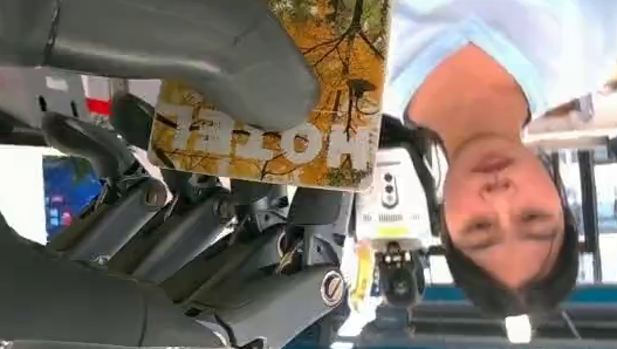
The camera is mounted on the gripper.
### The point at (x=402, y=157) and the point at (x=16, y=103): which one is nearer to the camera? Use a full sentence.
Between the point at (x=402, y=157) and the point at (x=16, y=103), the one closer to the camera is the point at (x=16, y=103).

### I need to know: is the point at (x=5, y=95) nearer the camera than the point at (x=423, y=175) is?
yes

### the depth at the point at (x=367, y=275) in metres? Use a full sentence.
From the viewpoint of this photo, the point at (x=367, y=275) is 1.95 m away.

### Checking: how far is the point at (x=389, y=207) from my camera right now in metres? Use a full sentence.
The z-distance from the camera to the point at (x=389, y=207) is 1.90 m.

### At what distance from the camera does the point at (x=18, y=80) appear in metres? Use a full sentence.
From where the picture was taken, the point at (x=18, y=80) is about 1.22 m away.

